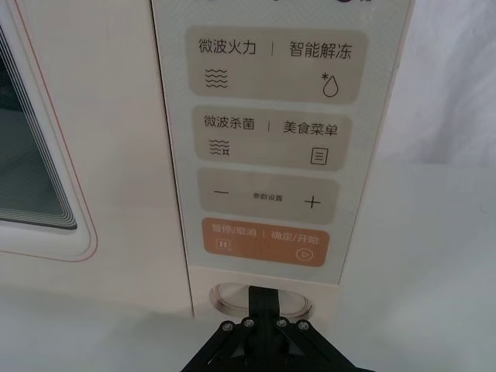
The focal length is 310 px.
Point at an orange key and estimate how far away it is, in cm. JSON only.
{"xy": [263, 242], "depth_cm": 14.2}
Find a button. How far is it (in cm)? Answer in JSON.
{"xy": [292, 301], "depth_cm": 16.3}
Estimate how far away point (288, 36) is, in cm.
9.4
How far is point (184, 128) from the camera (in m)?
0.117
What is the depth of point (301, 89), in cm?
10.2
